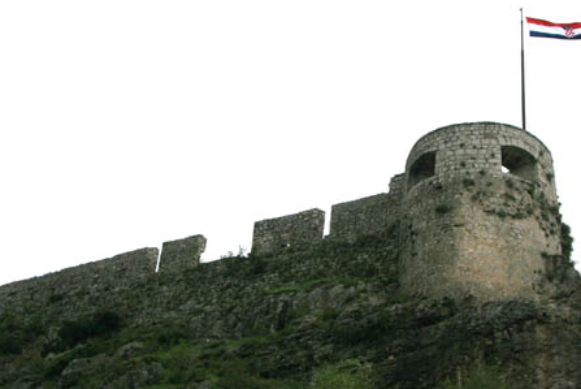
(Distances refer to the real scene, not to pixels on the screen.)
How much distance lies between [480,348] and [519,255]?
12.0 feet

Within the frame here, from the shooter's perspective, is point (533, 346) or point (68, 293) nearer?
point (533, 346)

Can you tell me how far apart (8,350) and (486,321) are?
1839 centimetres

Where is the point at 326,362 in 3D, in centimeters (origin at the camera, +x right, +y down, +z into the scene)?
(82, 377, 1946)

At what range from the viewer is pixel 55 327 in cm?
3053

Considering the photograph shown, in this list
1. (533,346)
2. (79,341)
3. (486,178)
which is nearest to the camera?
(533,346)

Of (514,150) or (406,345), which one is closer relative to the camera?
(406,345)

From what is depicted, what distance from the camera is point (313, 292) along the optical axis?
2322 centimetres

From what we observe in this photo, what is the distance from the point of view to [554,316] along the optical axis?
1730 centimetres

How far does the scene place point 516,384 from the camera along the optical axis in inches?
644

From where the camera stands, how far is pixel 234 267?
90.0 feet

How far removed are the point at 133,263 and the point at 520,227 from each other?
15102 millimetres

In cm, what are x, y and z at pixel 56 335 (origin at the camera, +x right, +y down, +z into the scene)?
(-797, 479, 2986)

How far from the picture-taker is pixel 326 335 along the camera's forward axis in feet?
67.2

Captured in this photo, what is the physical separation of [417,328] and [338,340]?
207 cm

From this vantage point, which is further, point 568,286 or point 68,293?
point 68,293

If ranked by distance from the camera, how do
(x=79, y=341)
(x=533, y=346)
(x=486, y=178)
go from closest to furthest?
1. (x=533, y=346)
2. (x=486, y=178)
3. (x=79, y=341)

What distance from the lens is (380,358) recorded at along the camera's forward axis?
18.6 metres

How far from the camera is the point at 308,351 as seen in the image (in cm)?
2023

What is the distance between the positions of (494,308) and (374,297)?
13.2 feet

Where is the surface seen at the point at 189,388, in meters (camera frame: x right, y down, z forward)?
(-2.31, 4.42, 19.84)

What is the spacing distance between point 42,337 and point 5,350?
1252 millimetres

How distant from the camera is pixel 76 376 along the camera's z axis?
23670 millimetres
